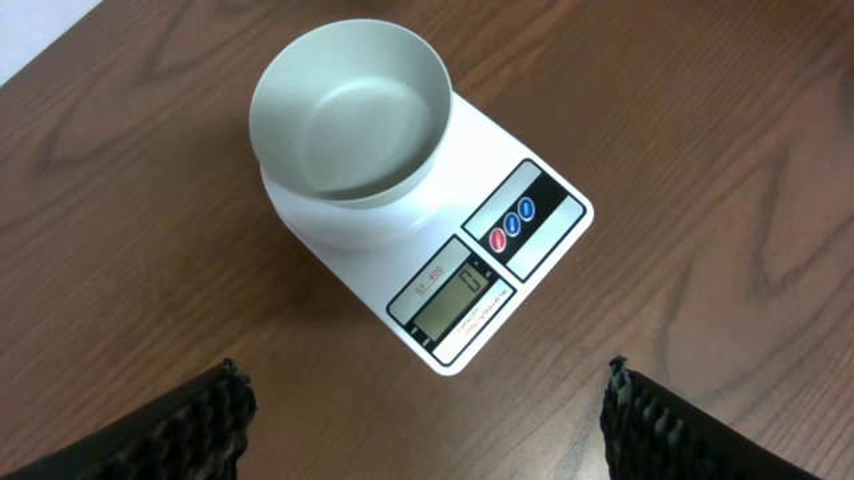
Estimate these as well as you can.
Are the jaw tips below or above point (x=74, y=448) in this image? In the image, the jaw tips are above point (x=74, y=448).
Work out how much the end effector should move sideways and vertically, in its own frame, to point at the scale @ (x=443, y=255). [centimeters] The alignment correction needed for the scale @ (x=443, y=255) in gripper coordinates is 0.8 centimeters right and 6.3 centimeters down.
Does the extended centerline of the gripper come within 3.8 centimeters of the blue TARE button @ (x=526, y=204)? nope
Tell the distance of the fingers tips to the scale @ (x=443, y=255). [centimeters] The fingertips are 19.2 centimeters from the scale @ (x=443, y=255).
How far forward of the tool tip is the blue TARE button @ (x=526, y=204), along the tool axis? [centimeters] I'd say 20.2 centimeters.
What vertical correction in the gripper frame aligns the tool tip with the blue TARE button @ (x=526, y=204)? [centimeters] The TCP, moving up or down in the end effector's frame to center on the blue TARE button @ (x=526, y=204), needs to go 3.5 centimeters down.
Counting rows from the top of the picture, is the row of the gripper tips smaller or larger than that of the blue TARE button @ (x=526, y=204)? The row number is larger for the gripper tips.
